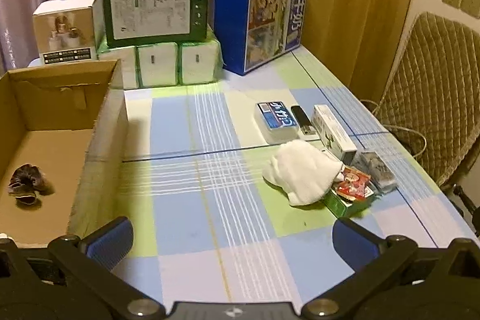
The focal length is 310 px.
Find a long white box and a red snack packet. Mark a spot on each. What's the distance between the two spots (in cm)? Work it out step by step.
Long white box: pixel (333, 131), depth ≈ 48.9 cm
Red snack packet: pixel (353, 180), depth ≈ 39.0 cm
Gap across the image ≈ 7.0 cm
Depth gap = 48.9 − 39.0 = 9.9 cm
Straight-line distance = √(gap across the image² + depth gap²) = √(7.0² + 9.9²) = 12.1 cm
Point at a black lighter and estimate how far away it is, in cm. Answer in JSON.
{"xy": [300, 119], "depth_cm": 56.4}
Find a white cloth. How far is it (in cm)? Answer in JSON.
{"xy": [300, 172], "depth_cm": 39.5}
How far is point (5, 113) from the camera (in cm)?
40.3
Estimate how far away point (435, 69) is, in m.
0.81
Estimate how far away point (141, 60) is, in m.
0.58
